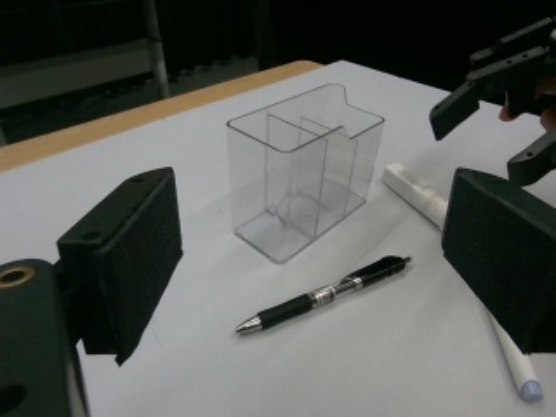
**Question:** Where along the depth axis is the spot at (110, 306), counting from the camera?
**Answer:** 7.4 centimetres

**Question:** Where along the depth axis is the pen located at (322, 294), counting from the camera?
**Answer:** 26.5 centimetres

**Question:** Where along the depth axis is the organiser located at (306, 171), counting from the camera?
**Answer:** 26.0 centimetres

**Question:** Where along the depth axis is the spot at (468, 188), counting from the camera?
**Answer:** 9.6 centimetres

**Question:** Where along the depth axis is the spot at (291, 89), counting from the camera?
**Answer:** 60.3 centimetres

